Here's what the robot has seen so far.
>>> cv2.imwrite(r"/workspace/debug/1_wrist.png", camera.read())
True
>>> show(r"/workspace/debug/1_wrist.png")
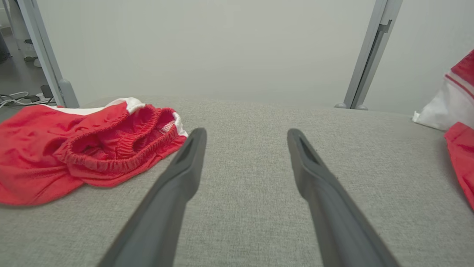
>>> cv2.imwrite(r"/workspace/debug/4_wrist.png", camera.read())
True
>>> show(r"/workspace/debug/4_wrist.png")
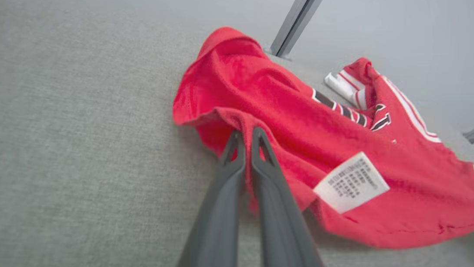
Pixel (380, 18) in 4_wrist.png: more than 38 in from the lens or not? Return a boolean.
false
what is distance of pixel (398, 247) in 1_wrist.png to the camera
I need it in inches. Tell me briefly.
I'd estimate 6.6 in.
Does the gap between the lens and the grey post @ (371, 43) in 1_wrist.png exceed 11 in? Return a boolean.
true
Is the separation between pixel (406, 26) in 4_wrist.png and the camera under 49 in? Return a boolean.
true
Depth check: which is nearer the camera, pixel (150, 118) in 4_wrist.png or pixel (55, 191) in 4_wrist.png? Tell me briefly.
The nearer one is pixel (55, 191) in 4_wrist.png.
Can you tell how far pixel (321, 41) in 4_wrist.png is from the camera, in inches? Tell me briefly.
It's roughly 23.8 in from the lens.
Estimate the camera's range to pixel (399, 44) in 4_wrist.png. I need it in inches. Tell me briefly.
Roughly 23.1 in.
